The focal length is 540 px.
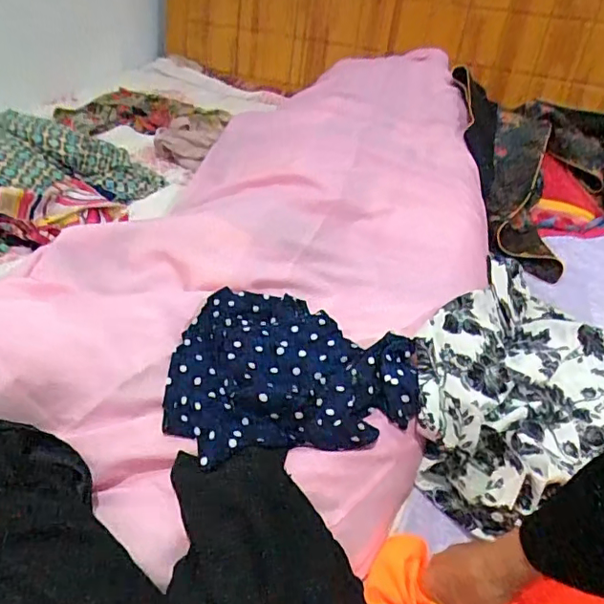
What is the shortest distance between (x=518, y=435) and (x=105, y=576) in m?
0.461

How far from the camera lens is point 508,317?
843 millimetres

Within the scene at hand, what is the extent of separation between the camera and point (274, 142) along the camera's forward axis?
110.0 cm

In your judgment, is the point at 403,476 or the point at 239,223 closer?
the point at 403,476

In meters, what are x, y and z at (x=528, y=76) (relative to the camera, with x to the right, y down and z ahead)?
(0.525, -0.522, 1.244)

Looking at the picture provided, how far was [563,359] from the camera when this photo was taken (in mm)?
788

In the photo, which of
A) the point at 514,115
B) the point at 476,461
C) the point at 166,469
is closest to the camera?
the point at 166,469

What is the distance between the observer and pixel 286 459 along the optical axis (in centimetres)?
53.7

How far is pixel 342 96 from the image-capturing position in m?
1.202

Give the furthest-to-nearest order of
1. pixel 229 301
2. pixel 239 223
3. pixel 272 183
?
pixel 272 183
pixel 239 223
pixel 229 301

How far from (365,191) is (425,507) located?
1.718 ft

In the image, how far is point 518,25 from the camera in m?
1.242

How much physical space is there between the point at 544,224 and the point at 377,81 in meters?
0.476

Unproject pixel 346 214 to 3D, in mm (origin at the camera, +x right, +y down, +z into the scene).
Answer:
(71, -140, 859)

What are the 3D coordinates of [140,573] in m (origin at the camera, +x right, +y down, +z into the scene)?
(-0.136, 0.228, 0.449)

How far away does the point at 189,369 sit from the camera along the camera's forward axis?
613 mm

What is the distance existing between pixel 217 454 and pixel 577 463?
0.422 m

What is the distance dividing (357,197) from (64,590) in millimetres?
677

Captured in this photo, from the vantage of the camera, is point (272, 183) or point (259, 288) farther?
point (272, 183)

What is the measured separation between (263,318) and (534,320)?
1.453ft

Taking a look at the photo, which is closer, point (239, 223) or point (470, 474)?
point (470, 474)

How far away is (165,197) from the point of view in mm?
1121

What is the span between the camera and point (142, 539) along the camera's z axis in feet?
1.535
